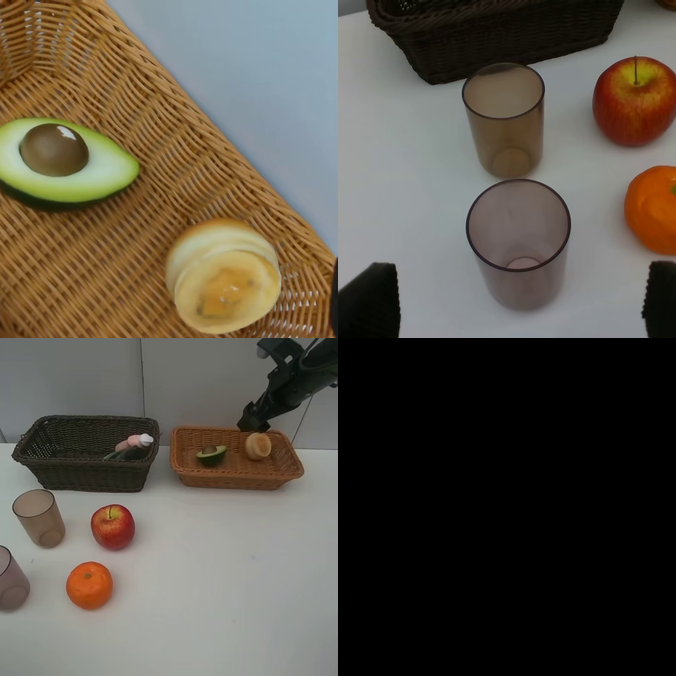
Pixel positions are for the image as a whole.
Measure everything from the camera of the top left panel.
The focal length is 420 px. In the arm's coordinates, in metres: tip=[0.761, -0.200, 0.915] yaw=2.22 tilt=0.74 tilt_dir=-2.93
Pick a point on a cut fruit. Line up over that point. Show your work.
Cut fruit: at (227, 282)
Going straight down, the gripper lands at: (67, 285)
Offset right in the image: about 0.076 m
Offset up in the image: about 0.001 m
Image right, in the arm's axes = (cos(yaw), sin(yaw)) = (cos(2.22), sin(2.22)) = (-0.605, 0.797)
Image up, in the arm's axes = (-sin(yaw), cos(yaw)) = (-0.797, -0.605)
Move = offset right * image right + offset up * image up = 0.076 * (-0.605, 0.797) + 0.001 * (-0.797, -0.605) = (-0.047, 0.060) m
New position = tip + move = (0.761, -0.200) + (-0.047, 0.060) = (0.714, -0.140) m
Distance to move = sqrt((-0.047)^2 + 0.060^2) = 0.076 m
Lined up before the move (within 0.02 m)? 0.076 >= 0.02, so no
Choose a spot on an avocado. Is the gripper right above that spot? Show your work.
Avocado: at (57, 161)
Going straight down, the gripper lands at: (67, 285)
Offset right in the image: about -0.016 m
Offset up in the image: about 0.065 m
Image right, in the arm's axes = (cos(yaw), sin(yaw)) = (cos(2.22), sin(2.22)) = (-0.605, 0.797)
Image up, in the arm's axes = (-sin(yaw), cos(yaw)) = (-0.797, -0.605)
Move = offset right * image right + offset up * image up = -0.016 * (-0.605, 0.797) + 0.065 * (-0.797, -0.605) = (-0.042, -0.052) m
New position = tip + move = (0.761, -0.200) + (-0.042, -0.052) = (0.719, -0.252) m
Distance to move = sqrt((-0.042)^2 + (-0.052)^2) = 0.067 m
Lined up (within 0.02 m)? 0.067 >= 0.02, so no
